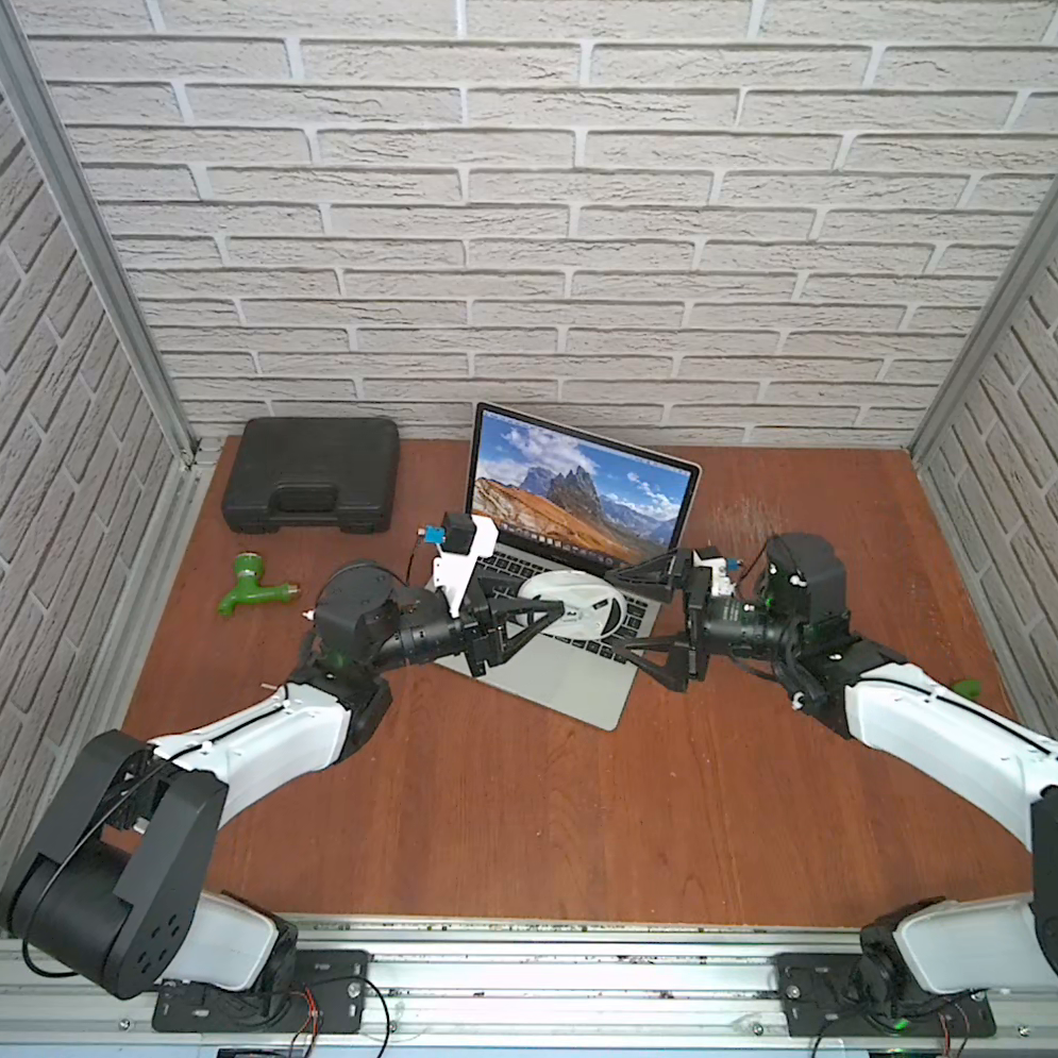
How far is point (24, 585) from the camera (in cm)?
86.5
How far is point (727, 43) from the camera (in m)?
0.813
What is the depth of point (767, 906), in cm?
81.8
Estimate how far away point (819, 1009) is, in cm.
74.6
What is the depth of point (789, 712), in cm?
94.9
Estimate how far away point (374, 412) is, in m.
1.215
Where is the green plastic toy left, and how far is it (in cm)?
(250, 587), 103.5 cm
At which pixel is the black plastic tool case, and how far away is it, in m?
(286, 465), 1.131 m
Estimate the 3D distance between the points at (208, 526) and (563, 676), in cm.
56.8
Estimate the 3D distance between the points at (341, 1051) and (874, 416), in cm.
110.8
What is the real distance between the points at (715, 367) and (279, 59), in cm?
69.8
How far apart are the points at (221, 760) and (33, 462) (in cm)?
56.4
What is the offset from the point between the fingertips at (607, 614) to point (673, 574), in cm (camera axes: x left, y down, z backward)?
-5.3, -4.6, 7.5
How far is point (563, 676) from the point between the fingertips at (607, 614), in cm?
19.5
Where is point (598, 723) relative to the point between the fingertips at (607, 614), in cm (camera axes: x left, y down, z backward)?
-0.4, 14.8, -13.0
